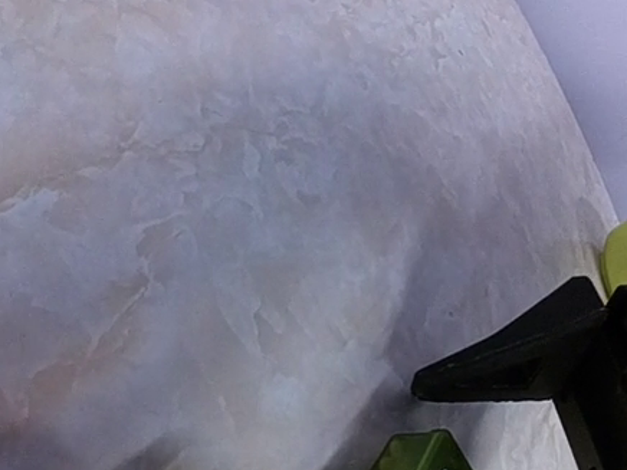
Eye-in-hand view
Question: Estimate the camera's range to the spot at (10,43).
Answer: 0.126 m

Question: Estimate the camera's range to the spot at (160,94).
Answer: 0.159 m

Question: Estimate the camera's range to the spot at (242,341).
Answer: 0.152 m

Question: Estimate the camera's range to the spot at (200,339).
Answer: 0.142 m

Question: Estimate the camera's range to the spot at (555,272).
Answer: 0.339 m

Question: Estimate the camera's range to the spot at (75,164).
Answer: 0.132 m

